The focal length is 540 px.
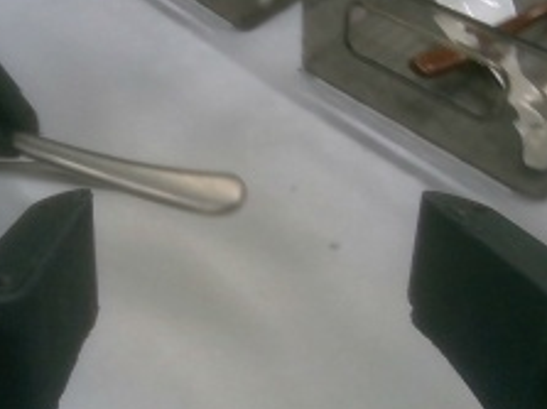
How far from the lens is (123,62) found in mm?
332

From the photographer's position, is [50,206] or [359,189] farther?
[359,189]

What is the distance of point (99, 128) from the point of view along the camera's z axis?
29.8cm

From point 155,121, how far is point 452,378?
0.20m

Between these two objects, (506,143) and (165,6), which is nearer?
(506,143)

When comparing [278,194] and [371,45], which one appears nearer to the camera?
[278,194]

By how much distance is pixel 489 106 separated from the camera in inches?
11.51

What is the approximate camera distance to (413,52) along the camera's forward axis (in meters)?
0.32

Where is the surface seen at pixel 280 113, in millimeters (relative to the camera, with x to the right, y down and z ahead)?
(3, -51, 301)

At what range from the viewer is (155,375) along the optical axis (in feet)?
0.71

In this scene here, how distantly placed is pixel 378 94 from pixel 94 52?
7.31 inches

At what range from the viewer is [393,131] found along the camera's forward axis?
29.1cm

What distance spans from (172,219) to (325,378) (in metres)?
0.10

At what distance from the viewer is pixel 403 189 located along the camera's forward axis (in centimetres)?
26.8

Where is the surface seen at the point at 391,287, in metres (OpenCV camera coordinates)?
(0.049, 0.036, 0.238)

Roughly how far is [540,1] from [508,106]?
0.514ft

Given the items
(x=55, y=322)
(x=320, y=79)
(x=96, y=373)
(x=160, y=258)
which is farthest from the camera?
(x=320, y=79)

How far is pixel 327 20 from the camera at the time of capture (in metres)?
0.28

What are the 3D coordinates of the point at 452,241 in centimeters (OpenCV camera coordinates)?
(2.9, 0.6, 9.1)

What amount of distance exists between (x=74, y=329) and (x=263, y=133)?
22.0cm

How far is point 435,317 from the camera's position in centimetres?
9.8

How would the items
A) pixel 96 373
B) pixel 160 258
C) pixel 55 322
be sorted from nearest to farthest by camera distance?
pixel 55 322, pixel 96 373, pixel 160 258

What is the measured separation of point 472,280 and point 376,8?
0.630ft
